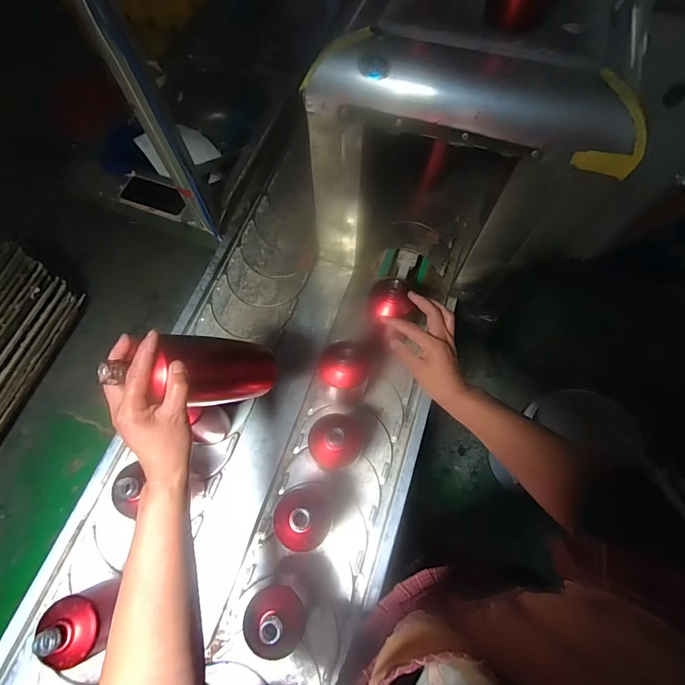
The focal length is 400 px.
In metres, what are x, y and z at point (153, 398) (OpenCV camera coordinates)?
(-0.192, 0.057, 0.400)

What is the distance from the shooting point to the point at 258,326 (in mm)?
839

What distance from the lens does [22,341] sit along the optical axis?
134.4cm

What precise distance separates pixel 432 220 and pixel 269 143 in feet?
1.60

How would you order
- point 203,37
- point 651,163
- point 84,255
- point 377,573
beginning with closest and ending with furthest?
point 377,573
point 651,163
point 203,37
point 84,255

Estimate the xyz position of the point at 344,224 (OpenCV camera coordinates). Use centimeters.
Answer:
(0.4, -22.3, 74.6)

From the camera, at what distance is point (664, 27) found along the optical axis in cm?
60.2

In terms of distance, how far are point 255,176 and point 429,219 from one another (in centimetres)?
45.3

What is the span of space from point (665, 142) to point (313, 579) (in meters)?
0.97

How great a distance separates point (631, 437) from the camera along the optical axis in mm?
1229

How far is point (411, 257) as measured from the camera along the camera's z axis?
35.81 inches

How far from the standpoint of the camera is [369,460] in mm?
723

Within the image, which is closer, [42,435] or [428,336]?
[428,336]

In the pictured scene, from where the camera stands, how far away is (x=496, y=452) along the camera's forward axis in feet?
1.58

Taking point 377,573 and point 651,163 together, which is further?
point 651,163

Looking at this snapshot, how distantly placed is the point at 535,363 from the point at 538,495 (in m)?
1.12

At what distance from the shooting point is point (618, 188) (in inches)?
31.40

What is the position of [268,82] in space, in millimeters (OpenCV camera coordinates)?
(-193, -682, 1036)

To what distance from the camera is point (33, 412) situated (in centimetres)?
142.7

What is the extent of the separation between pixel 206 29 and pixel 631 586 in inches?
80.27

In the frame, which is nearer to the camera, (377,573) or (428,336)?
(428,336)

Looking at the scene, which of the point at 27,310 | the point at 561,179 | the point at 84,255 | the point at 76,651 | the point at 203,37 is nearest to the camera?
the point at 76,651

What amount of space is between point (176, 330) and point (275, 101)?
697 mm
